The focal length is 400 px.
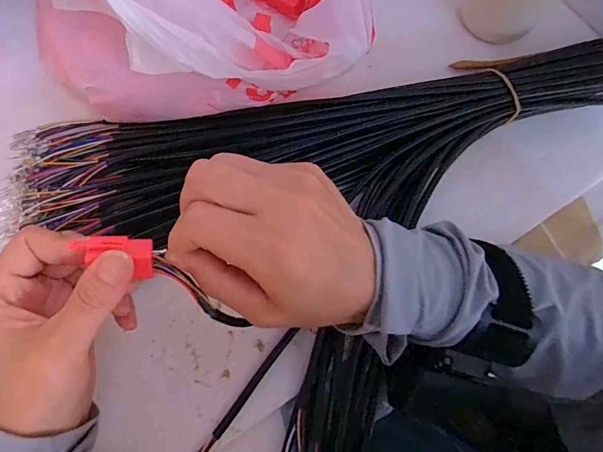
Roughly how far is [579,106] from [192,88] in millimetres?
303

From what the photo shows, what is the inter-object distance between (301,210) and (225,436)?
0.526ft

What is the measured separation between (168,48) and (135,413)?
0.224 m

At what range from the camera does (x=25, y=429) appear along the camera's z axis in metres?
0.165

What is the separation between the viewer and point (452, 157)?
1.033 feet

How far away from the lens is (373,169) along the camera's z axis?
30.3 centimetres

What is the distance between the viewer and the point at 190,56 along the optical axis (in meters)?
0.237

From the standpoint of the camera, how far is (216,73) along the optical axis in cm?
25.2

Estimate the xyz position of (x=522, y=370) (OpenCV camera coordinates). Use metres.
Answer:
(0.130, 0.085, 0.280)

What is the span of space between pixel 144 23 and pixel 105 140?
95 mm

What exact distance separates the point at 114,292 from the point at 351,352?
153 mm

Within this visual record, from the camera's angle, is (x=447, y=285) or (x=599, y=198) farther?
(x=599, y=198)

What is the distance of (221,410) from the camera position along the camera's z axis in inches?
10.09

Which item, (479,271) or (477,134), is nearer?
(479,271)

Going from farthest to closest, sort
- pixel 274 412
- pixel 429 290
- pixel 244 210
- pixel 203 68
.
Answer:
1. pixel 274 412
2. pixel 203 68
3. pixel 429 290
4. pixel 244 210

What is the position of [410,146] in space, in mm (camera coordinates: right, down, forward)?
(78, -59, 308)

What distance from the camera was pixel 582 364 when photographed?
266 millimetres

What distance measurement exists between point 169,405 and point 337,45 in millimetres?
255

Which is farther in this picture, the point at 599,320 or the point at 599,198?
the point at 599,198

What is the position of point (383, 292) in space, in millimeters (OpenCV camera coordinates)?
(38, 31, 211)

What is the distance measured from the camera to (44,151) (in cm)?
25.9

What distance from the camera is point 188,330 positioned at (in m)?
0.264

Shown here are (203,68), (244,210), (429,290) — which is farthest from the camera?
(203,68)
